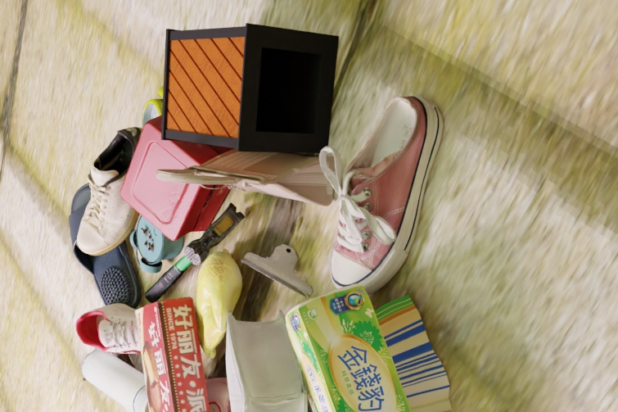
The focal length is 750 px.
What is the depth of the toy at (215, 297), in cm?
109.2
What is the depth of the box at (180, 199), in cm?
111.7
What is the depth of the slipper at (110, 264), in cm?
137.1
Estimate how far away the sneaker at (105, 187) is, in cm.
125.2
